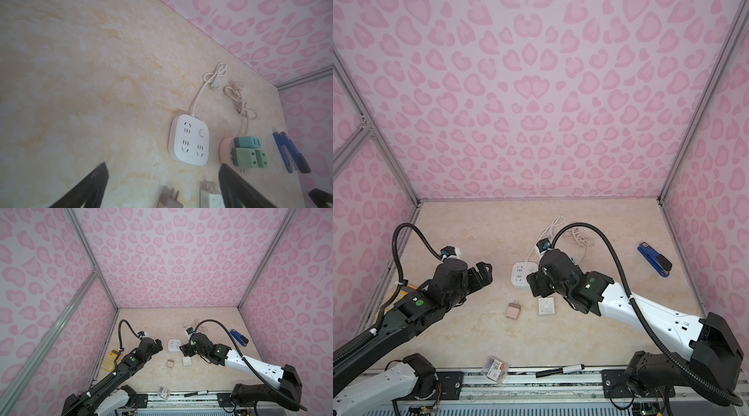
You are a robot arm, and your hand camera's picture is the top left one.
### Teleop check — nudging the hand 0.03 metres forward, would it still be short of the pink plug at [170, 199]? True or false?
true

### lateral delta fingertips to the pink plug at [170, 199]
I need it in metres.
right 0.017 metres

